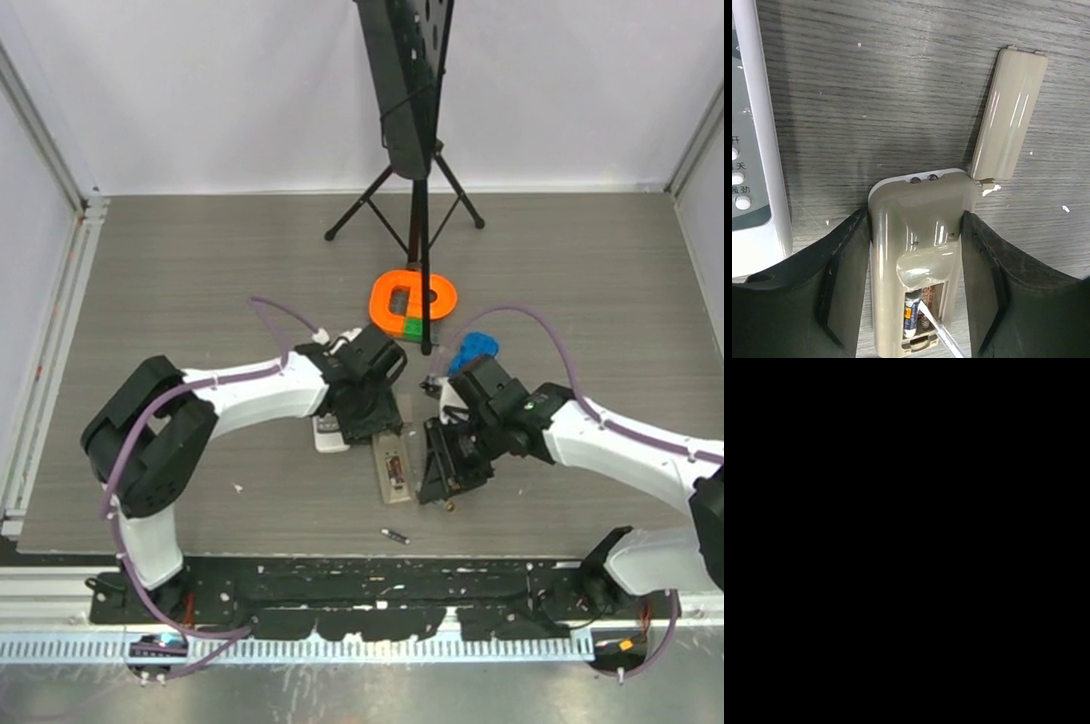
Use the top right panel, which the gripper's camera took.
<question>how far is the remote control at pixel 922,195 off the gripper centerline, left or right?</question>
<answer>Just about 0.4 cm to the right.</answer>
